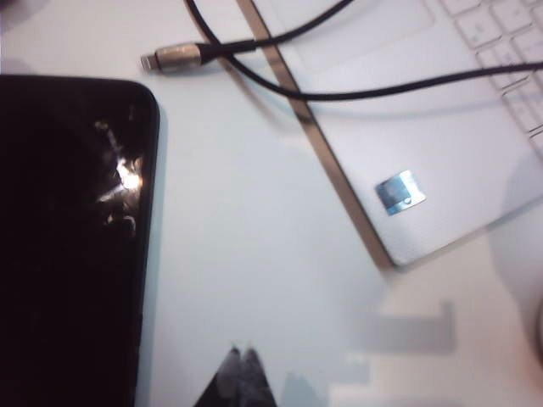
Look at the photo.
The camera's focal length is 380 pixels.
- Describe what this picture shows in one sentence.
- A black device with a glossy screen, a dark cable with a metallic connector and part of a silver laptop lie on a white surface.
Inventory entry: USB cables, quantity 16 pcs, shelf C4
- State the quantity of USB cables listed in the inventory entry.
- 16 pcs
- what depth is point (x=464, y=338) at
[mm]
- 158 millimeters.
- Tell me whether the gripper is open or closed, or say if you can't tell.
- Can't tell for sure.
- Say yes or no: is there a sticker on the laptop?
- Yes, there is a small shiny bluish sticker on the laptop.
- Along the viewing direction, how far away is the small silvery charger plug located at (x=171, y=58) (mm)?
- 170 millimeters.
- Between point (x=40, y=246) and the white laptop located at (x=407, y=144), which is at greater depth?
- The white laptop located at (x=407, y=144).
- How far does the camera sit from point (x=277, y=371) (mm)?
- 152 millimeters.
